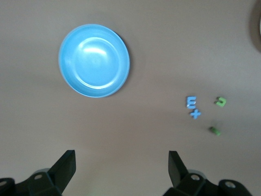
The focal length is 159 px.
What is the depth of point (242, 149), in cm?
50.0
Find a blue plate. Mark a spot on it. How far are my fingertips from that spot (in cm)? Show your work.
Where the fingertips would meet: pixel (121, 159), depth ≈ 16.4 cm
Blue plate: pixel (94, 60), depth ≈ 45.4 cm
Ahead = object depth - fingertip depth = 45.4 - 16.4 = 29.0 cm
Right of the fingertips ≈ -9.6 cm
Down from the fingertips ≈ -17.3 cm
Distance = sqrt(ahead^2 + right^2 + down^2) = sqrt(29.0^2 + (-9.6)^2 + (-17.3)^2) = 35.1 cm
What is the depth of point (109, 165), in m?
0.546
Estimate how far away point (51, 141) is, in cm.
53.7
